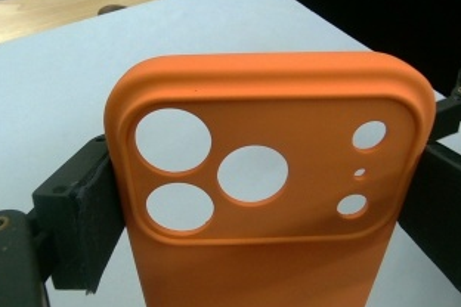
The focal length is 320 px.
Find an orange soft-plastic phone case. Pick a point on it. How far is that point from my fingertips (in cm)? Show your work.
Where the fingertips would meet: pixel (253, 149), depth ≈ 11.2 cm
Orange soft-plastic phone case: pixel (279, 257), depth ≈ 8.2 cm
Ahead = object depth - fingertip depth = 8.2 - 11.2 = -3.0 cm
Right of the fingertips ≈ 0.4 cm
Down from the fingertips ≈ 2.7 cm
Total distance = √(ahead² + right² + down²) = √((-3.0)² + 0.4² + 2.7²) = 4.1 cm
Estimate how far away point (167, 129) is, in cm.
29.0
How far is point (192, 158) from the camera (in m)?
0.28
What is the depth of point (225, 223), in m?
0.08
